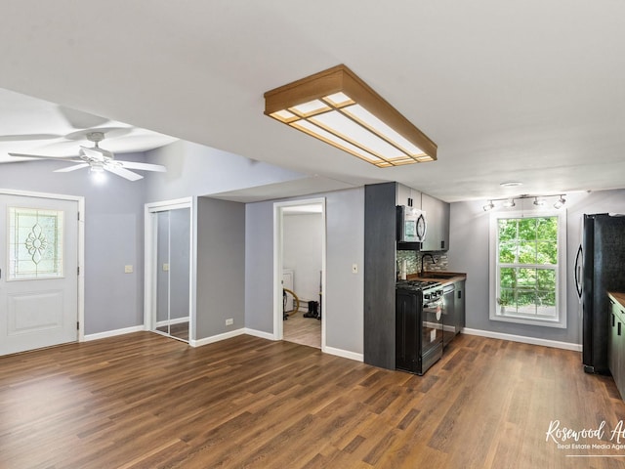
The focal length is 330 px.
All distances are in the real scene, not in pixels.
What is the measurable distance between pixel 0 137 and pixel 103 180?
87.9 inches

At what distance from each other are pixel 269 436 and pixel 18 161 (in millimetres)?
4736

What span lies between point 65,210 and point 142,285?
1.65 m

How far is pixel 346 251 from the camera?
437 centimetres

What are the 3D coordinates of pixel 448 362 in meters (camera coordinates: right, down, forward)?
(1.71, 1.61, 4.14)

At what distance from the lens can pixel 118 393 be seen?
10.8 feet

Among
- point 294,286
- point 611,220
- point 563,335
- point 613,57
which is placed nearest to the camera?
point 613,57

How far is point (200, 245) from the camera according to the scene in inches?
194

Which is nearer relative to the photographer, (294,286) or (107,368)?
(107,368)

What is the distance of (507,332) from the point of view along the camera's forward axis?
16.9ft

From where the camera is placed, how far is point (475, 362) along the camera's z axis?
4.14 metres

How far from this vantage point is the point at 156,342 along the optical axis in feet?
16.4

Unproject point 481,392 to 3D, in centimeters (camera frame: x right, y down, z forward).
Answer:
(171, 159, 332)

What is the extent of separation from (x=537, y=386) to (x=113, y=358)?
5.01 metres

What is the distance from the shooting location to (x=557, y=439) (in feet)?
8.30

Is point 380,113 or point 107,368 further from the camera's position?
point 107,368

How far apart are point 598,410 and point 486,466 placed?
5.10 feet

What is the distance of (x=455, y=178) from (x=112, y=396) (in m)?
4.21

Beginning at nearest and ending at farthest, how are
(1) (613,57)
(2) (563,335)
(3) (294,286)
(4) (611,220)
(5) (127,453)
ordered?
(1) (613,57), (5) (127,453), (4) (611,220), (2) (563,335), (3) (294,286)

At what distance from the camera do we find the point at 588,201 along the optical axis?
15.1 ft

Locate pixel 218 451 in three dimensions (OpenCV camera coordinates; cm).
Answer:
(-67, 155, 236)

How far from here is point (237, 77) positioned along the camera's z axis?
1.54 metres

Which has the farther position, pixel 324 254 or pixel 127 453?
pixel 324 254
